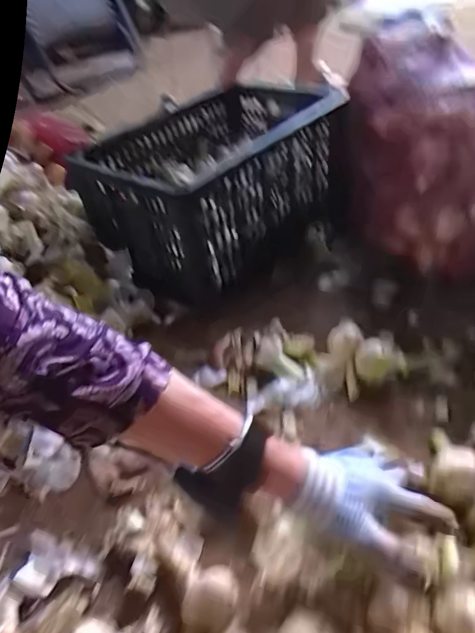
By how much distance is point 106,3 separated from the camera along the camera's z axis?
204.1 cm

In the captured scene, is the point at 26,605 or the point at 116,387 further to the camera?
the point at 26,605

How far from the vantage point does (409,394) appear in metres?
0.571

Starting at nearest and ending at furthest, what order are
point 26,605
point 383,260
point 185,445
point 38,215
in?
1. point 185,445
2. point 26,605
3. point 38,215
4. point 383,260

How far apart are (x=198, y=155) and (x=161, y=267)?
0.305m

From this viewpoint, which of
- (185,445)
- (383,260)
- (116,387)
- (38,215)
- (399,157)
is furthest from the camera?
(383,260)

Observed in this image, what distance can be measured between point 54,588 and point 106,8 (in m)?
2.394

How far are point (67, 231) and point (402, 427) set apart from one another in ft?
2.101

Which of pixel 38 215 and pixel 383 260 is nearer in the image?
pixel 38 215

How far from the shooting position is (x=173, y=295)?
0.760 m

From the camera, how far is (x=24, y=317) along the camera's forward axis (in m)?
0.270

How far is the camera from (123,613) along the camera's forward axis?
0.415m

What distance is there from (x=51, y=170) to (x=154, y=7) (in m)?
1.929

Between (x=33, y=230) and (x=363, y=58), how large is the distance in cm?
78.7

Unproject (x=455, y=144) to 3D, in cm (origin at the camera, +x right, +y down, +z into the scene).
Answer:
(33.1, -26.2, 65.8)

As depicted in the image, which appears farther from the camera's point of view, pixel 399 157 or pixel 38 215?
pixel 38 215

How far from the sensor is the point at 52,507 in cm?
52.2

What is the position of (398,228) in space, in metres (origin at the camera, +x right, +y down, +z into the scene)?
(0.278, -0.152, 0.748)

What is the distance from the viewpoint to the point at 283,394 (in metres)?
0.589

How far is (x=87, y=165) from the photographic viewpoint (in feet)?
2.261

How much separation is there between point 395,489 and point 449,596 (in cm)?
9.1

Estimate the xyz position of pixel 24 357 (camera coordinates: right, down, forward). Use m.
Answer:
(-0.136, 0.026, 0.276)

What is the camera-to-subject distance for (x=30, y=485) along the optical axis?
0.538m
